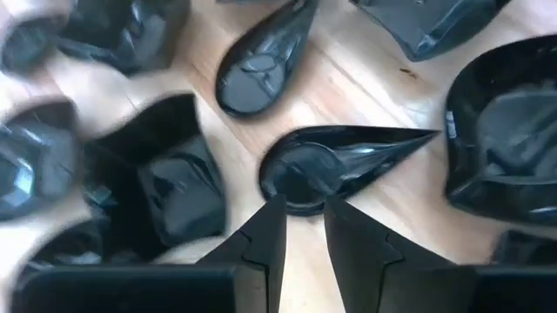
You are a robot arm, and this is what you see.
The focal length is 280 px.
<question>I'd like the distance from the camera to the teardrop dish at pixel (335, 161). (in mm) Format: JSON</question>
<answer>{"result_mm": 160}</answer>
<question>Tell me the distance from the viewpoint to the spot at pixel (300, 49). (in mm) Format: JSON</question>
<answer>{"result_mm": 175}</answer>
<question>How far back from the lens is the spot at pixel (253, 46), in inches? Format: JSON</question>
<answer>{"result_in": 7.0}</answer>
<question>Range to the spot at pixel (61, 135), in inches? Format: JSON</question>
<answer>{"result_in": 8.0}</answer>
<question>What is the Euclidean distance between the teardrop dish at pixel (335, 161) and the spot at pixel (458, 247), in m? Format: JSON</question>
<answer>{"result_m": 0.075}</answer>
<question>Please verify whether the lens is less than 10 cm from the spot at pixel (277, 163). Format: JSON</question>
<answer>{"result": false}</answer>
